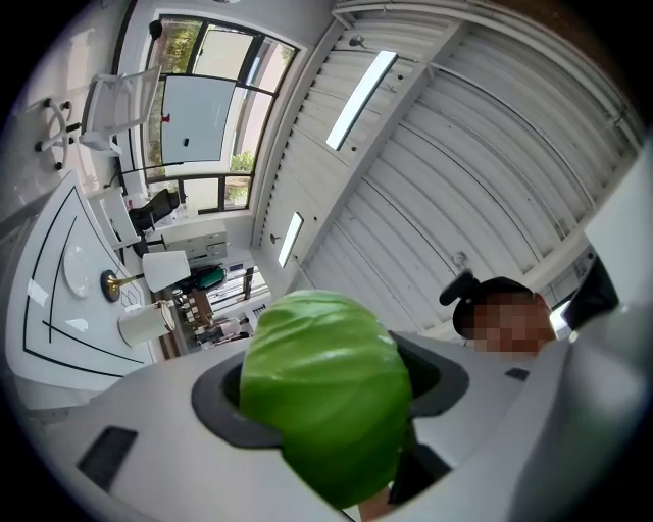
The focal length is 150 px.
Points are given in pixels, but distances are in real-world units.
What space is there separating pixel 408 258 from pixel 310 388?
68.68 inches

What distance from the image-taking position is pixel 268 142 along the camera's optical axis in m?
2.387

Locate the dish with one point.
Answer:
[77,273]

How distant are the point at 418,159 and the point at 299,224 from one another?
5.464ft

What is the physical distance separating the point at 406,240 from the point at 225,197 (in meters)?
3.729

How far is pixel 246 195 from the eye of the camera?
333.5cm

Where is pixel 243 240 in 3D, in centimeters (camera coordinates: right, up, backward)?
(-243.7, 59.9, -404.9)

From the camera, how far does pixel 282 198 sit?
117.49 inches

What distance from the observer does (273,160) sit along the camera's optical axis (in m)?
2.665

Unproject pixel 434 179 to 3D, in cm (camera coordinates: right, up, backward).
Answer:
(98.0, 76.0, -118.2)

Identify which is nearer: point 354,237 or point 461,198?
point 461,198

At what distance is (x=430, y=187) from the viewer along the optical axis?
1.229 m

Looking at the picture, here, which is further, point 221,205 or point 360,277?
point 221,205

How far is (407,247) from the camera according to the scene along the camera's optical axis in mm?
1547

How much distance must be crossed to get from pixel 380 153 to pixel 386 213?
0.683 meters

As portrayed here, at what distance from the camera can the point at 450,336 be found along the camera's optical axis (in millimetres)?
1253

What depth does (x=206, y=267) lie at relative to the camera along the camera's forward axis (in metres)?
3.384

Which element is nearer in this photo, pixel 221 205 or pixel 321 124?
pixel 321 124
